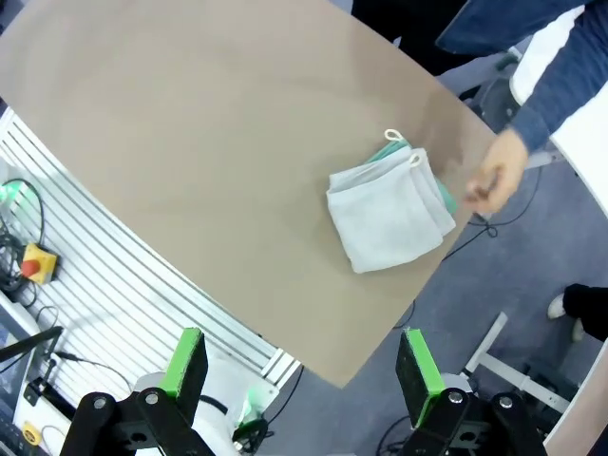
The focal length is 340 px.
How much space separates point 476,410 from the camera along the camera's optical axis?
8.5cm

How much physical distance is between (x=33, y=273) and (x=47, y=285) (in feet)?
0.363

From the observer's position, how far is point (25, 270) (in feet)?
1.880

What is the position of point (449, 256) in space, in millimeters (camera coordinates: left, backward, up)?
(-697, -1559, -101)

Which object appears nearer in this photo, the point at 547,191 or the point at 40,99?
the point at 40,99

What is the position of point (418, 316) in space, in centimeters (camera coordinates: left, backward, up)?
(-53.8, -154.7, -38.5)

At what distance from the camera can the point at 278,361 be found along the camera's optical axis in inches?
28.58

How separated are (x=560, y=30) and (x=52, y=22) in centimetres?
133.9

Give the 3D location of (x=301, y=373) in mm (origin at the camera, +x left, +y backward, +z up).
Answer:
(17, -1499, -635)

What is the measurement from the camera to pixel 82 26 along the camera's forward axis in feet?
1.798

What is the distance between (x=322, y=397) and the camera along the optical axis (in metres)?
1.516

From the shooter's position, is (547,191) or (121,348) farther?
(547,191)

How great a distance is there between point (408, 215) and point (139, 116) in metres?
0.522

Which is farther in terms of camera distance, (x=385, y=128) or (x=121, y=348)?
(x=121, y=348)

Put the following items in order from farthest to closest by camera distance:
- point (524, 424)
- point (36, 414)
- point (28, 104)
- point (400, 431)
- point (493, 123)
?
point (400, 431)
point (493, 123)
point (36, 414)
point (28, 104)
point (524, 424)

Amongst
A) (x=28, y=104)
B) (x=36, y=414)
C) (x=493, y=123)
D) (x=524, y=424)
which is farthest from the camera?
(x=493, y=123)

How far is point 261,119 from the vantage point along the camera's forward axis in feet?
1.916

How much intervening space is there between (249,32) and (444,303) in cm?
144.4

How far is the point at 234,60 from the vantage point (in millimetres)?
579

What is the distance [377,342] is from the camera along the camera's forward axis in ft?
1.981

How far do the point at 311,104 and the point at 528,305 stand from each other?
170.8 cm

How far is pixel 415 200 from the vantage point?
56.9cm

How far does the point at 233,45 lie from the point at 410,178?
41.6cm
